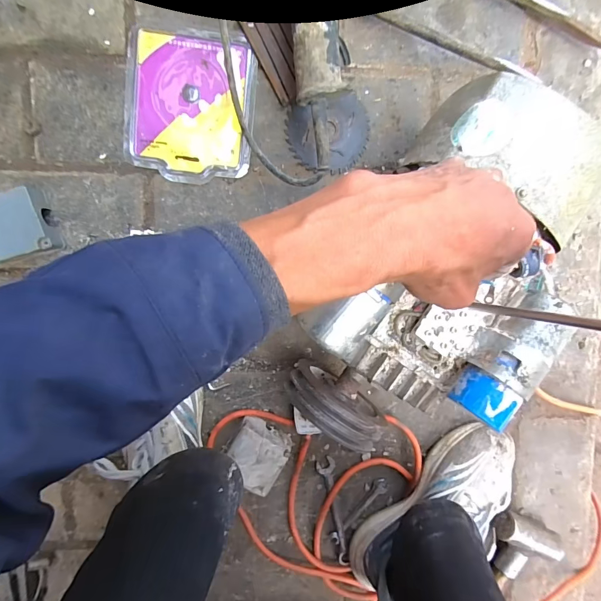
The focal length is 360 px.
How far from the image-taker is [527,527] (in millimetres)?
505

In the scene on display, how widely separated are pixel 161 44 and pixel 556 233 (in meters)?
0.467

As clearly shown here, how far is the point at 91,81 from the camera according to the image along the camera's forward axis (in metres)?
0.425

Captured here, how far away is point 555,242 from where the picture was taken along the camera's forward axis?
0.317m

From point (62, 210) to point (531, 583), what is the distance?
851mm

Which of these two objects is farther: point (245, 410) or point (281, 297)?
point (245, 410)

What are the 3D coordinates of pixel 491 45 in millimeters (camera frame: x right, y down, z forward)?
(242, -324, 459)

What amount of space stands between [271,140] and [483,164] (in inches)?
10.08

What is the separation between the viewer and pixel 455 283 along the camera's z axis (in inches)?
8.00

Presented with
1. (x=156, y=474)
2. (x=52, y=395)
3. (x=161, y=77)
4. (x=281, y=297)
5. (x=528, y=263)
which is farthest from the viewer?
(x=161, y=77)

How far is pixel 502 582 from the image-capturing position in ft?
1.716

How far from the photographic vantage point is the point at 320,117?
1.226 ft

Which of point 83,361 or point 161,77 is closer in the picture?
point 83,361

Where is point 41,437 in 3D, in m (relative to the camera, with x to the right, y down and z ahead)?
(-0.081, 0.043, 0.113)

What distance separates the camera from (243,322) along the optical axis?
0.145 metres

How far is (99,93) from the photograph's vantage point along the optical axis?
0.427 meters

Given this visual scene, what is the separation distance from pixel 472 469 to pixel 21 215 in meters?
0.610

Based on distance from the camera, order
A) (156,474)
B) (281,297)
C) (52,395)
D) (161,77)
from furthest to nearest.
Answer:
(161,77)
(156,474)
(281,297)
(52,395)

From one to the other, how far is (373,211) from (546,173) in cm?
21.7

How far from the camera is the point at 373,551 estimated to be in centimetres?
45.3

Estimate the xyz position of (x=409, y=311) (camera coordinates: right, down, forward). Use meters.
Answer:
(0.092, 0.010, 0.305)

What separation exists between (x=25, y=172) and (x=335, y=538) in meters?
0.627

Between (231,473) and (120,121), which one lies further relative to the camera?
(120,121)
